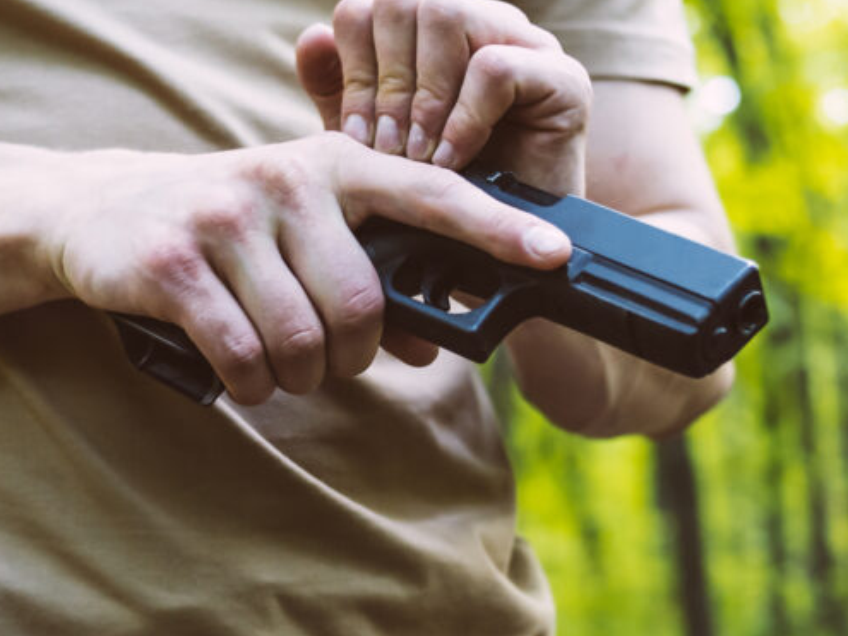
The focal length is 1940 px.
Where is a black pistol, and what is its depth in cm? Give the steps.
Location: (581, 294)
Endpoints: (117, 321), (759, 278)
Span in pixels = √((759 − 117)² + (321 − 278)²) = 643 px
True span ≈ 20.4 cm
Depth = focal length × true span / span in pixels = 1940 × 20.4 / 643 = 61.5 cm
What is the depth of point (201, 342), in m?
0.608
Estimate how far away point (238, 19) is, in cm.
74.9
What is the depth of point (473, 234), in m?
0.608
